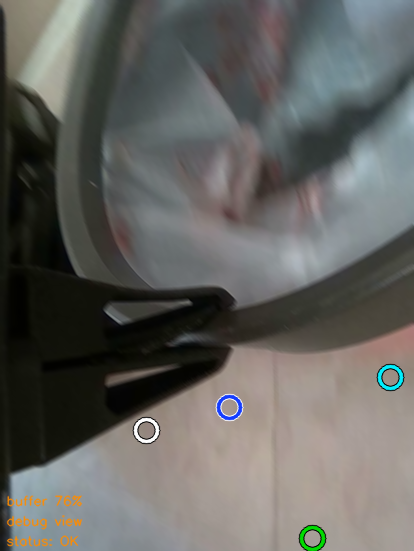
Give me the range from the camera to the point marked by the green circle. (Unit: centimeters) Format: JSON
{"estimate_cm": 37.7}
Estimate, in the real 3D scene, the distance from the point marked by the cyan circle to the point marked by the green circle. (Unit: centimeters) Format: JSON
{"estimate_cm": 20.0}
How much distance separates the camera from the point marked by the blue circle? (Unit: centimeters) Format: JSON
{"estimate_cm": 47.7}
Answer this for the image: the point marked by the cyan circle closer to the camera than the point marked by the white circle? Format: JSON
{"estimate": true}
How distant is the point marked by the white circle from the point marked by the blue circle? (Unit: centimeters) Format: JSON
{"estimate_cm": 17.7}
